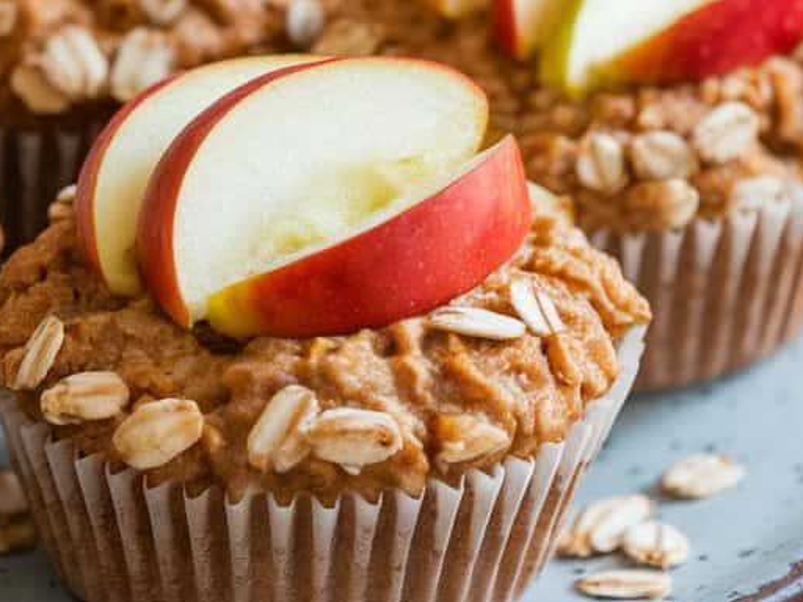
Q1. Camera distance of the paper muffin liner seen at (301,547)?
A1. 462mm.

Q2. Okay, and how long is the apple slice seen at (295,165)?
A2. 43mm.

